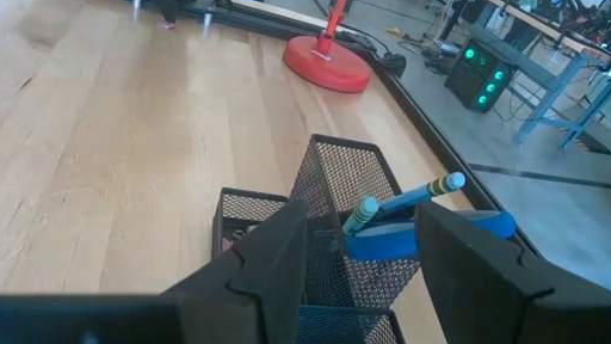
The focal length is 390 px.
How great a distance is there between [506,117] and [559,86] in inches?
24.40

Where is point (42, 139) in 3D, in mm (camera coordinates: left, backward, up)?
(216, -323, 27)

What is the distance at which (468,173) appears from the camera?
488 mm

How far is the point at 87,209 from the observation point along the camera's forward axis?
0.29 m

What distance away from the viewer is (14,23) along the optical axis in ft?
1.45

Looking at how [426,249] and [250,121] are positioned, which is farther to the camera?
[250,121]

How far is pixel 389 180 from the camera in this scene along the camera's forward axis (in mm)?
265

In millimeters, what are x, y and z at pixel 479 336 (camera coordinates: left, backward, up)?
(-33, -74, -31)

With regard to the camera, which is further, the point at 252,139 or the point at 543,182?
the point at 543,182

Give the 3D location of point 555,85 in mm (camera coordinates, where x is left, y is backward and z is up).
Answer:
(-1970, -2944, 681)

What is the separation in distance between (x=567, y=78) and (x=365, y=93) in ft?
9.86

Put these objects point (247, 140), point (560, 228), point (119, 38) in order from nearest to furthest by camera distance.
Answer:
point (247, 140)
point (119, 38)
point (560, 228)

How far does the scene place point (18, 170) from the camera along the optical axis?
29.1cm

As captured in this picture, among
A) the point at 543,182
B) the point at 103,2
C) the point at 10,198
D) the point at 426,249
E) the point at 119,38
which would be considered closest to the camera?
the point at 426,249

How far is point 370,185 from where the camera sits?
275mm

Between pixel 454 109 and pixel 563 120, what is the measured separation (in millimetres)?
1060

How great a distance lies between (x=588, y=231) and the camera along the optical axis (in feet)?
7.97

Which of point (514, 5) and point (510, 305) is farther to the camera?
point (514, 5)

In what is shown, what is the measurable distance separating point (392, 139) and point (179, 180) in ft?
1.00

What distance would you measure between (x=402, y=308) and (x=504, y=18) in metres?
3.91

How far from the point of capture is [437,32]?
4.51m

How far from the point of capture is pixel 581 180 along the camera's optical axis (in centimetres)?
303.8

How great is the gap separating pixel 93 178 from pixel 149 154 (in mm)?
55
